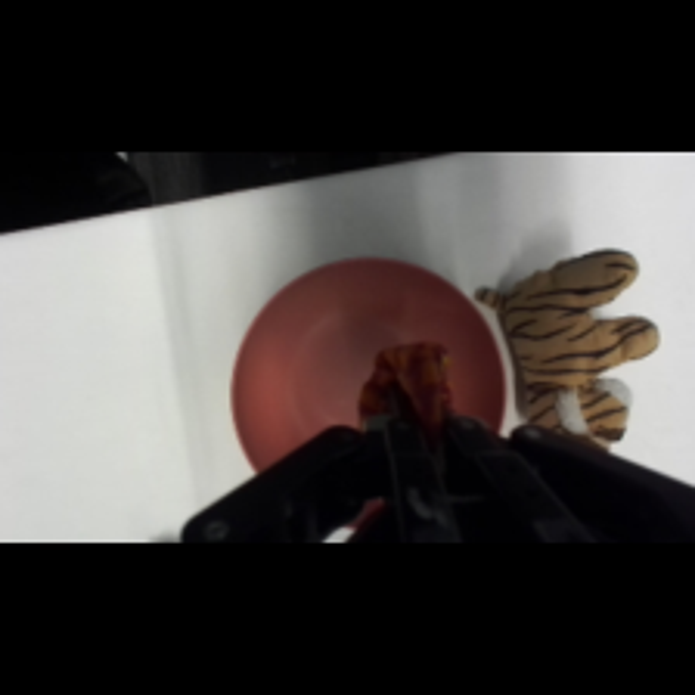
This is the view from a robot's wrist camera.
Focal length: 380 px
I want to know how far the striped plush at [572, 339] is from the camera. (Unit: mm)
239 mm.
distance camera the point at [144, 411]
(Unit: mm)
300 mm.
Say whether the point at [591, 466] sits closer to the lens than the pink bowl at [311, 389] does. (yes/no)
Yes.
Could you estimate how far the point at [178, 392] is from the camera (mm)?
300 mm.
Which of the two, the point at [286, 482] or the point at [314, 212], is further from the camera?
The point at [314, 212].
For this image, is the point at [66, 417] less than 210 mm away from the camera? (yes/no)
No.
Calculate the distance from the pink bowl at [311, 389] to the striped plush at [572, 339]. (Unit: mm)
184 mm.
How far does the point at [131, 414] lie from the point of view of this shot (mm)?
300 mm.
